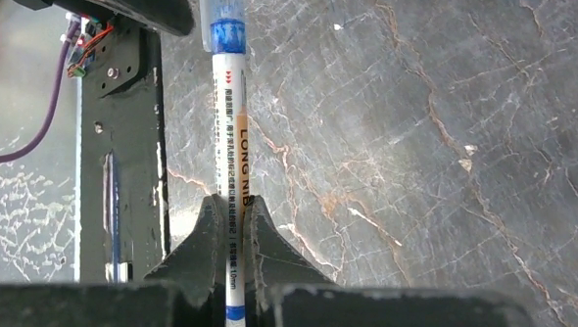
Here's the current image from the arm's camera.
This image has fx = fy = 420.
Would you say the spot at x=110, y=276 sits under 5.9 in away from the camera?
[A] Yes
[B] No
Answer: B
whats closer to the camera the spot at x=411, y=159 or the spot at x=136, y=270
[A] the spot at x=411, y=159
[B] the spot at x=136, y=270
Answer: A
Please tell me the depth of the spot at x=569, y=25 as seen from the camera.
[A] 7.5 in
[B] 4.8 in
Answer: A
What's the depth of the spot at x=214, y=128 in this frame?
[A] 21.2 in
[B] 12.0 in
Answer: B
